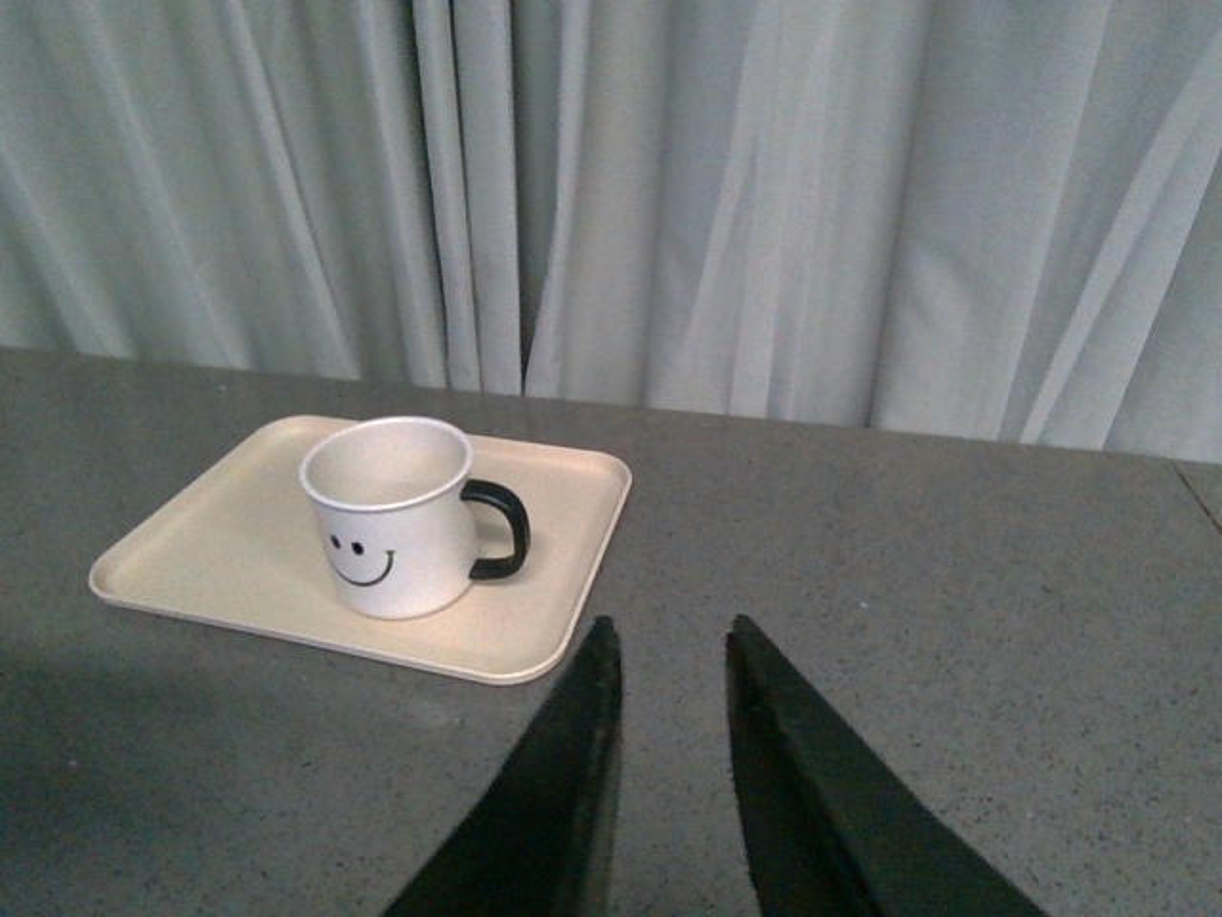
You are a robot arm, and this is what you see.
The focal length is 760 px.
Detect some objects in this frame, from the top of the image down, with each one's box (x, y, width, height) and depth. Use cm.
white curtain: [0, 0, 1222, 460]; 51.2 cm
beige tray: [90, 416, 542, 268]; 50.2 cm
white smiley mug: [300, 416, 231, 203]; 46.9 cm

